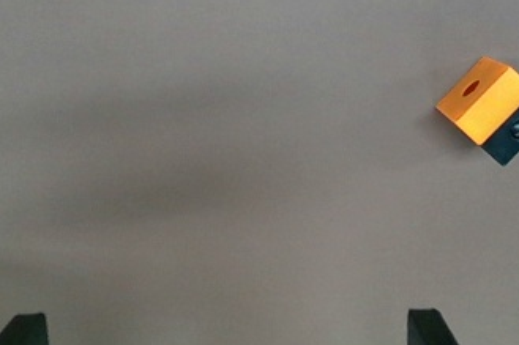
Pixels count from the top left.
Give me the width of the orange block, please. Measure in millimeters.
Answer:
Around 70 mm across.
